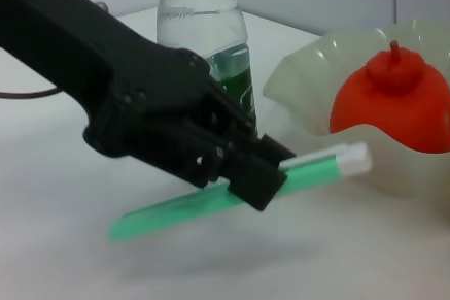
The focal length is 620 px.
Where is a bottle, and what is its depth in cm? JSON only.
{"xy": [202, 25], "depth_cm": 38.7}
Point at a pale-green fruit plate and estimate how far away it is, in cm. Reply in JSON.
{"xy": [314, 75], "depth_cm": 49.3}
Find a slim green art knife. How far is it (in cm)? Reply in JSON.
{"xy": [160, 214], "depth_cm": 32.8}
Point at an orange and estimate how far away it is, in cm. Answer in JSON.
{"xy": [393, 102], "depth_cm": 41.5}
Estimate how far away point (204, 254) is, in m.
0.370
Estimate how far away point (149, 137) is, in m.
0.276
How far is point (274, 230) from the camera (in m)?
0.383
